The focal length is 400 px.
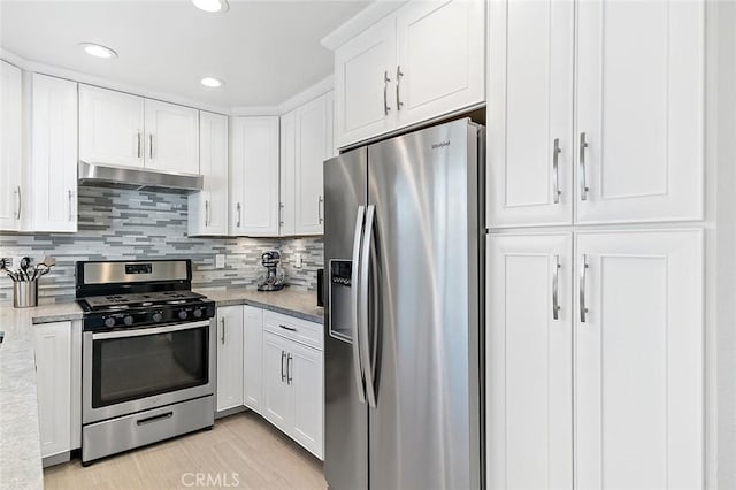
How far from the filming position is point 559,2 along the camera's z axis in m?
1.27

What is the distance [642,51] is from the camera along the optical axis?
109 cm

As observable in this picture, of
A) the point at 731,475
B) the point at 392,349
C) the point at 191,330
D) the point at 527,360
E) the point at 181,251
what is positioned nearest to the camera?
the point at 731,475

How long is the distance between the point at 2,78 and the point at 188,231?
1.51 metres

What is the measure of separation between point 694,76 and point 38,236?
11.7 feet

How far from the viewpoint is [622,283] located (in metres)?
1.14

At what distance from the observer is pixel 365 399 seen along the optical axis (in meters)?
1.79

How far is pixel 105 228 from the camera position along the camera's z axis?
121 inches

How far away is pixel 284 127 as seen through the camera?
3.32 metres

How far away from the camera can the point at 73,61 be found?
252cm

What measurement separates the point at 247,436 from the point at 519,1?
2912 mm

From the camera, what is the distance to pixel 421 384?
5.06ft

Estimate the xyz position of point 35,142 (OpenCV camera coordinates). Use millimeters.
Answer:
(-2099, -649, 2553)

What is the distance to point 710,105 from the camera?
38.9 inches

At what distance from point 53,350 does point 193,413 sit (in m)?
0.96

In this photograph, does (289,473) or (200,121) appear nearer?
(289,473)

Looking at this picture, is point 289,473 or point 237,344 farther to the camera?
point 237,344

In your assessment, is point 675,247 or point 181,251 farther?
point 181,251

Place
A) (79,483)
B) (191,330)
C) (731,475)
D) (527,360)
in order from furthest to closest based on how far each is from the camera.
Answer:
(191,330), (79,483), (527,360), (731,475)

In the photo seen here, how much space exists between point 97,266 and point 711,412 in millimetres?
3454

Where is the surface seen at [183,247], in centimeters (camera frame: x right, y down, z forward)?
(-157, 2, 344)

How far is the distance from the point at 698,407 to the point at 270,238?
3.40 m

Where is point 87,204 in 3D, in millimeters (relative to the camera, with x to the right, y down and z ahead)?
(-2071, -302, 2994)
